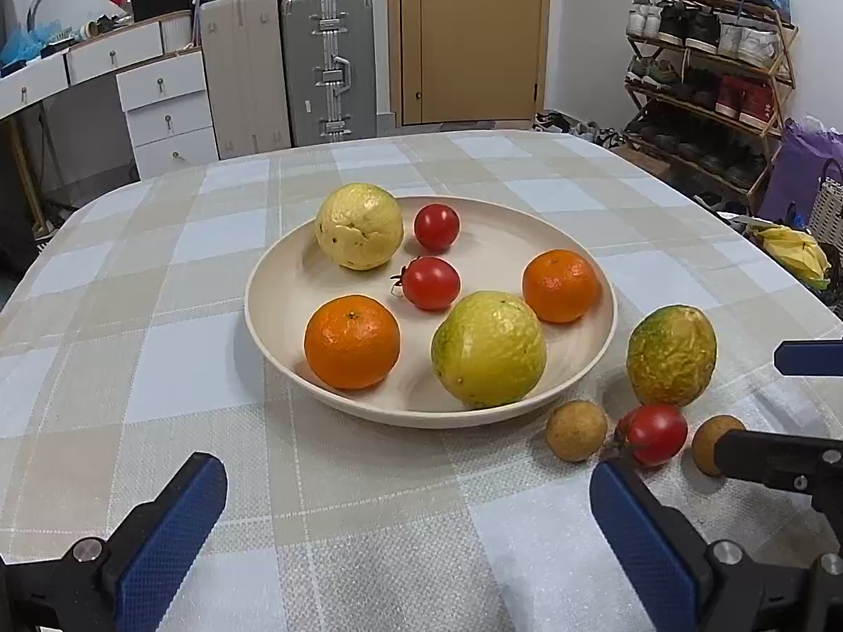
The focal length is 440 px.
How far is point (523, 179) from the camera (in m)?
0.468
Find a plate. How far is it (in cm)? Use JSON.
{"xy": [294, 277], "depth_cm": 29.5}
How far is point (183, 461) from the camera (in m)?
0.190
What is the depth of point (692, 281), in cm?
31.5
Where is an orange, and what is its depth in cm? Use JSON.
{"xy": [353, 335], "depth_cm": 20.3}
